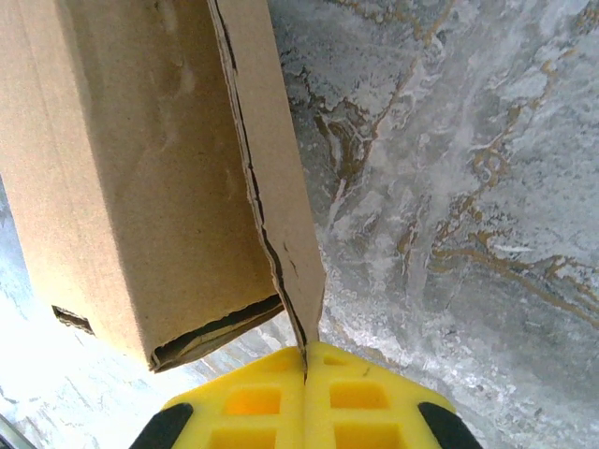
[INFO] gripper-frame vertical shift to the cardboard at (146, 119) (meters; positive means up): 0.059
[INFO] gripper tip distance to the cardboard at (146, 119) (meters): 0.070
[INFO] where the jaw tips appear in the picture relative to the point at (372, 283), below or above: below
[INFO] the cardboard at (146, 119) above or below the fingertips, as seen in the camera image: above
